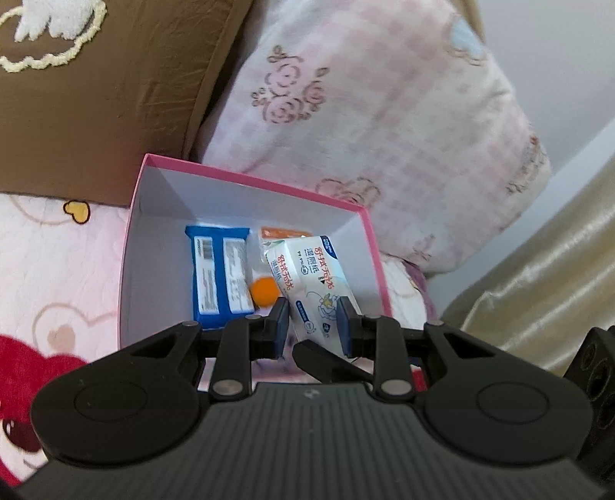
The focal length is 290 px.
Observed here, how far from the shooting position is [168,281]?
29.9cm

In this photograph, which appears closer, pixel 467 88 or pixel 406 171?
pixel 467 88

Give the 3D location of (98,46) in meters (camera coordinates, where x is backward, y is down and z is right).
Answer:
(-0.148, -0.159, -0.176)

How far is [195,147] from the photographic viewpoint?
12.83 inches

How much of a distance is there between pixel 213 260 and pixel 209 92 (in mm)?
188

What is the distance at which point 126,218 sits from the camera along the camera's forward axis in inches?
11.88

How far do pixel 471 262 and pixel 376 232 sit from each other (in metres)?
0.63

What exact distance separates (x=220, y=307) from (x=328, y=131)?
8.96 inches

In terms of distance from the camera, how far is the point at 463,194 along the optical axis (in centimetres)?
41.3

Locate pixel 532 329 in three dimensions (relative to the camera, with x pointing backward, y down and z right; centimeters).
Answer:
(-57.4, 25.1, 60.6)

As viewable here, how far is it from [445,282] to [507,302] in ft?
1.17

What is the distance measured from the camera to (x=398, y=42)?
22.2 cm

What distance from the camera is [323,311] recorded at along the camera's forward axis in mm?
156

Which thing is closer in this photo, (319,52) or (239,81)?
(319,52)

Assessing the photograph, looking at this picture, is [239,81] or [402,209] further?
[402,209]

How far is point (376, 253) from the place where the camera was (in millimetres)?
361

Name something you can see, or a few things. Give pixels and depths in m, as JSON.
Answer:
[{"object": "orange ball", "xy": [263, 292], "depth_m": 0.328}, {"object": "box", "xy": [250, 179], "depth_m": 0.300}, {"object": "blue packet", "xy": [219, 277], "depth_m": 0.319}, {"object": "pack", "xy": [311, 277], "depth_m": 0.162}]

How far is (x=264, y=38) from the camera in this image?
0.23 m
